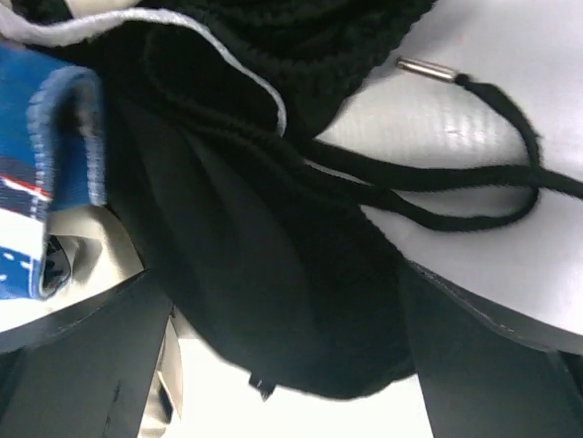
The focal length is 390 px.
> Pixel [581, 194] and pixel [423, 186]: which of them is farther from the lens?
pixel [423, 186]
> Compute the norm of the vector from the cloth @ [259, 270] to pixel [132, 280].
4.0cm
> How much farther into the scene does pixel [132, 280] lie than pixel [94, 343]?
3.1cm
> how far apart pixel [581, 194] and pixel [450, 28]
6.8cm
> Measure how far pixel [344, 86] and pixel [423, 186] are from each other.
4.7cm
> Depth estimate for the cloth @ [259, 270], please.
12.7cm
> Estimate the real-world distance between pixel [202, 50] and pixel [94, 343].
10.0cm
